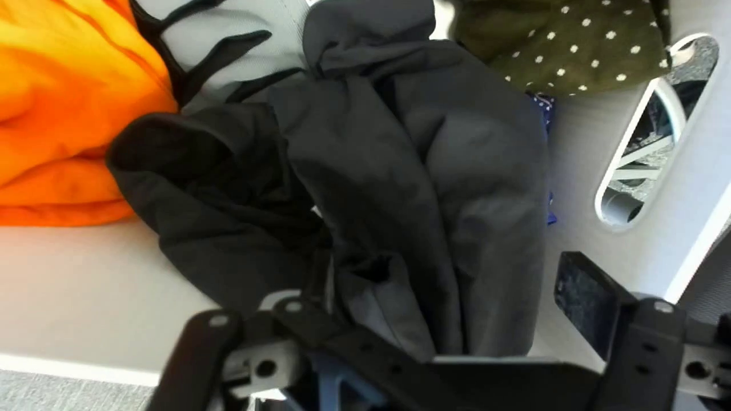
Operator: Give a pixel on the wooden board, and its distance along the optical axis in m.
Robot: not in the image
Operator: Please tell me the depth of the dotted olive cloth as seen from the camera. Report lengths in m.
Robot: 0.208
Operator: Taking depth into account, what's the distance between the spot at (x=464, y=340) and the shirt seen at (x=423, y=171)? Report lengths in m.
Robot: 0.080
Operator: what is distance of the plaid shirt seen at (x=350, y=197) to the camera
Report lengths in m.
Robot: plaid shirt not found
